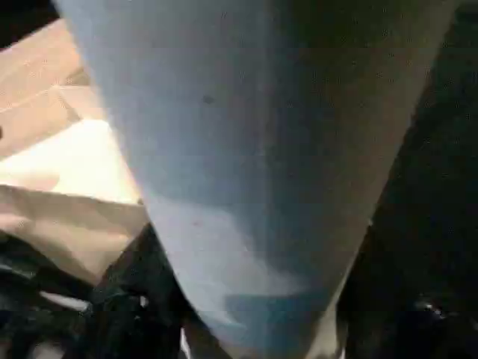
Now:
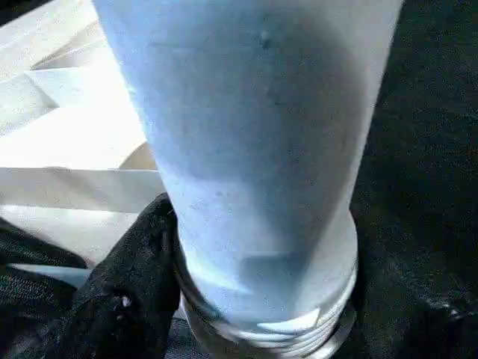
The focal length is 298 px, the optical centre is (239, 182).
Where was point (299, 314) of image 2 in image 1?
out of view
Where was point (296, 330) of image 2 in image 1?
out of view
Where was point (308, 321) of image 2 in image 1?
out of view
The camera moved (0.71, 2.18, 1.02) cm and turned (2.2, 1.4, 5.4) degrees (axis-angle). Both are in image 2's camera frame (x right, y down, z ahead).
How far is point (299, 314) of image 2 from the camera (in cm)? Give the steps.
Match in image 1: out of view, so can't triangulate
Estimated depth ~ 7.3 cm
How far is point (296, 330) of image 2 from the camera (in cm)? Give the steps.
Match in image 1: out of view, so can't triangulate
Estimated depth ~ 7.5 cm
